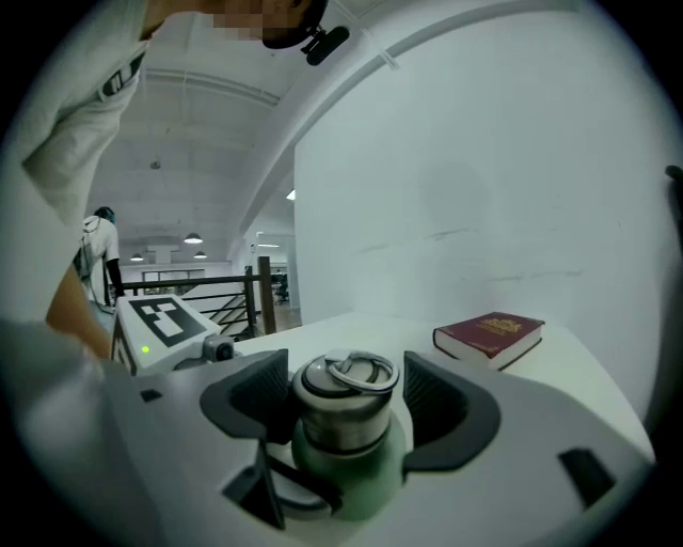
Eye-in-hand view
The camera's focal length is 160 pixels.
Find a steel lid and give the pixel.
(344, 383)
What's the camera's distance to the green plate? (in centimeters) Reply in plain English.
I can't answer that: there isn't a green plate in the photo.
Could you estimate how far pixel (490, 328) is from the camera? (in centimeters) Reply in plain English.
Seen from the camera, pixel (490, 328) lies at a depth of 26.2 centimeters.
For this image, determine the depth of pixel (199, 260). (in centimeters) Reply in plain English.
The distance from the camera to pixel (199, 260) comes out to 374.3 centimeters.
